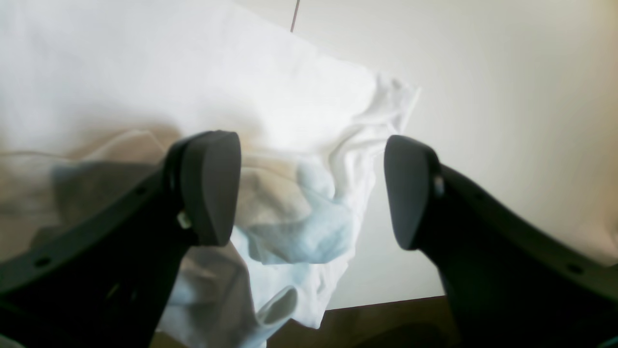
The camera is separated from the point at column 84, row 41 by five inches.
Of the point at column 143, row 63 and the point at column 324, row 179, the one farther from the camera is the point at column 324, row 179.
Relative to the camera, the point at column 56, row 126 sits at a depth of five inches.
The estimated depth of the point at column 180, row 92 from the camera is six inches.
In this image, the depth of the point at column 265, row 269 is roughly six inches.
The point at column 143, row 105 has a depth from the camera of six inches.
